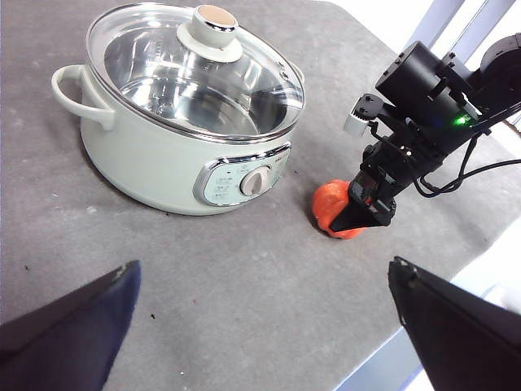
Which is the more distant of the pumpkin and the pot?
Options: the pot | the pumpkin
the pumpkin
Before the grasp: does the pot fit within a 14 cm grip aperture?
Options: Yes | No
No
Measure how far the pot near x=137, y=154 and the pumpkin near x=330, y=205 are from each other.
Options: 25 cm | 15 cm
25 cm
